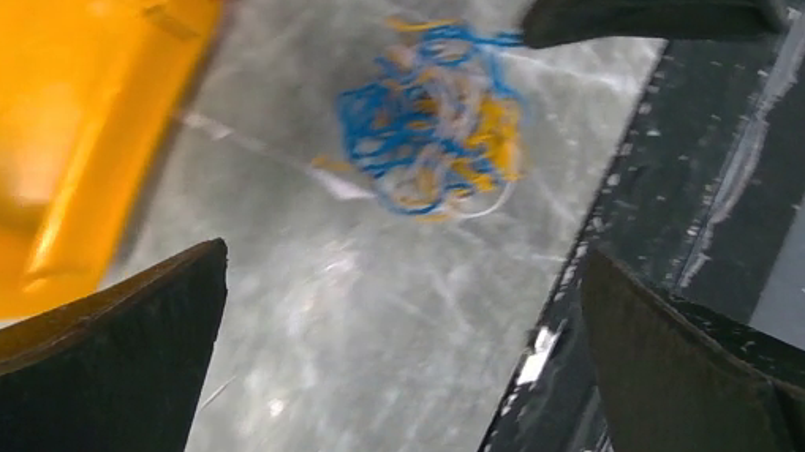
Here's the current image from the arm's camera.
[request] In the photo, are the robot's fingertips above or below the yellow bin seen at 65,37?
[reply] Below.
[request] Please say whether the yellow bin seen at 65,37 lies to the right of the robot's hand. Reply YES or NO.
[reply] NO.
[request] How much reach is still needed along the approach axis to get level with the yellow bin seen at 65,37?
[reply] Roughly 105 mm.
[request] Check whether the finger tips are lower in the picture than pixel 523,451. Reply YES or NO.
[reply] NO.
